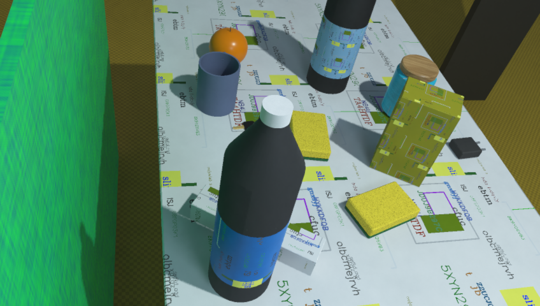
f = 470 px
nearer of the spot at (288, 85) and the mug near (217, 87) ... mug near (217, 87)
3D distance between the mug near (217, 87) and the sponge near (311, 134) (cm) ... 19
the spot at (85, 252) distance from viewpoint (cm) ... 80
